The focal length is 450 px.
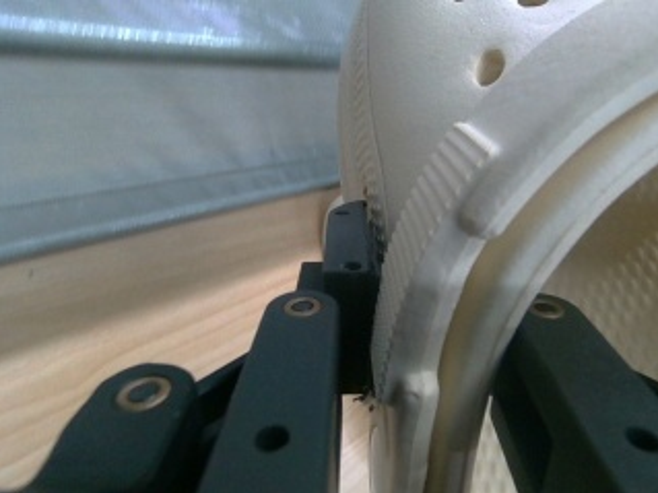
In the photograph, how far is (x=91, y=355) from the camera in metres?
0.274

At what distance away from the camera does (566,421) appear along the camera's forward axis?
5.3 cm

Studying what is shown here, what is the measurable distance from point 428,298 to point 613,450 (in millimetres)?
30

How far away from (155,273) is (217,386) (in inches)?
10.09

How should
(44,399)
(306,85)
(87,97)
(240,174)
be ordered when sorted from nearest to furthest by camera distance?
(44,399) < (87,97) < (240,174) < (306,85)

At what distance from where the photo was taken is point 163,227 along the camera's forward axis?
0.320 meters

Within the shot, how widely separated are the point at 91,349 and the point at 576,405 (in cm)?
28.2

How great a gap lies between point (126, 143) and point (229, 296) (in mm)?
127

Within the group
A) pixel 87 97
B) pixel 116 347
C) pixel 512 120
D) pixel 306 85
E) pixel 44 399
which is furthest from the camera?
pixel 306 85

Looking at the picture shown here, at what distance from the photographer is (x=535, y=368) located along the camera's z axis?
0.206ft

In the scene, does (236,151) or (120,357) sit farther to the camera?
(236,151)

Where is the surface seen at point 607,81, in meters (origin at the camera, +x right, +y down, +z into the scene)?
(0.036, -0.021, 0.055)

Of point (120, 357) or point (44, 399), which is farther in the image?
point (120, 357)

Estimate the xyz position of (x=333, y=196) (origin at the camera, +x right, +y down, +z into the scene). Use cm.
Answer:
(0.5, -4.7, 42.7)

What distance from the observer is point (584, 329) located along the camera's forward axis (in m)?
0.069

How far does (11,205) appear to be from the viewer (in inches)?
10.56

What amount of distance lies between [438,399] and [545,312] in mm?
24

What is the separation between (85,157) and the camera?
0.300m

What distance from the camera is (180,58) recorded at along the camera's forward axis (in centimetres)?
36.3

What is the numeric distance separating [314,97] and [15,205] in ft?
0.887

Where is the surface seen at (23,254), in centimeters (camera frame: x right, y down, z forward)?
(-17.0, 0.5, 26.5)

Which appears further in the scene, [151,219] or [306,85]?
[306,85]

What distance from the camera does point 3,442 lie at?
0.241 m
